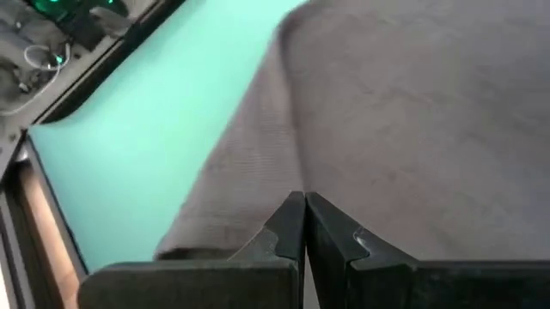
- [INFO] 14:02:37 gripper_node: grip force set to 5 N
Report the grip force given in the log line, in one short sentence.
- The grip force is set to 5 N.
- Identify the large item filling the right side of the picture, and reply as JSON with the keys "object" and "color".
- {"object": "cloth", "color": "gray"}
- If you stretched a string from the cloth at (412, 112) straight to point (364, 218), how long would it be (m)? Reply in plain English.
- distance from the cloth at (412, 112) to point (364, 218) is roughly 0.072 m
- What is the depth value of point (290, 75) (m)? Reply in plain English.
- By my estimate, point (290, 75) is 0.215 m from the camera.
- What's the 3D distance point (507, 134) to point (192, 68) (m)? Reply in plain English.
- As the crow flies, point (507, 134) to point (192, 68) is 0.243 m.
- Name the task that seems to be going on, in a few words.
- Handling or folding a cloth.
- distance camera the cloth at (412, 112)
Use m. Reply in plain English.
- In this image, the depth of the cloth at (412, 112) is roughly 0.170 m.
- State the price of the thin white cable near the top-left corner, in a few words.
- Can't tell from the photo.
